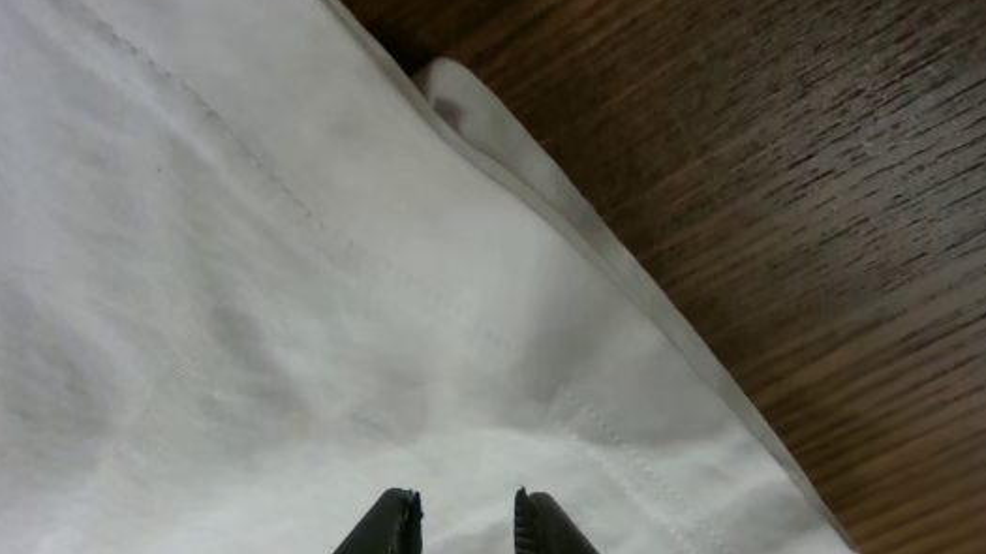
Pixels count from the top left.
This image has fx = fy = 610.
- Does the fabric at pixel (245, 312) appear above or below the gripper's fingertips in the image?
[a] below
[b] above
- b
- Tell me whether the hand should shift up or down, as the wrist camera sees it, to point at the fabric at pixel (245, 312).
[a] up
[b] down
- a
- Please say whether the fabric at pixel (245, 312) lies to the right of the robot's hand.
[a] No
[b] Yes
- a
